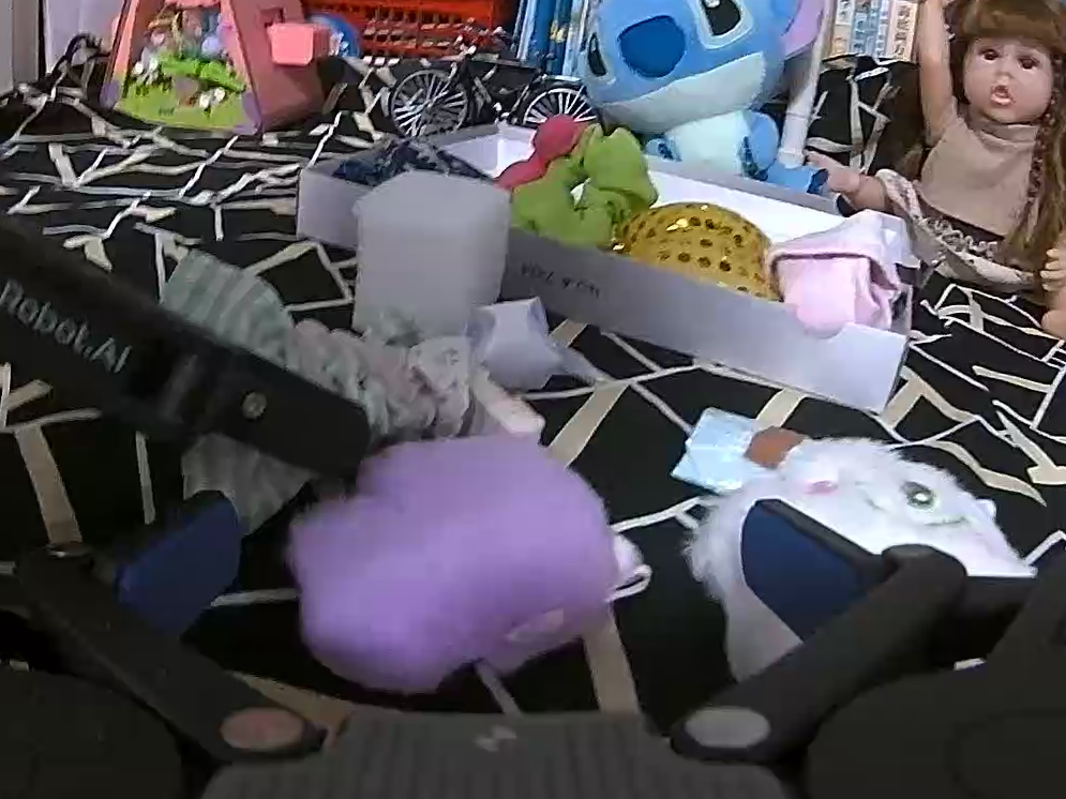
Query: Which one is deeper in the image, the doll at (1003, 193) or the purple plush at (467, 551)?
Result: I'd go with the doll.
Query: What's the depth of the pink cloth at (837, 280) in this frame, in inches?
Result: It's roughly 12.9 in from the lens.
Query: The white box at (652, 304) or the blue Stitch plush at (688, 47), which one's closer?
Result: The white box is in front.
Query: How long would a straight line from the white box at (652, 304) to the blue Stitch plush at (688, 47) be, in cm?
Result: I'd say 25.1 cm.
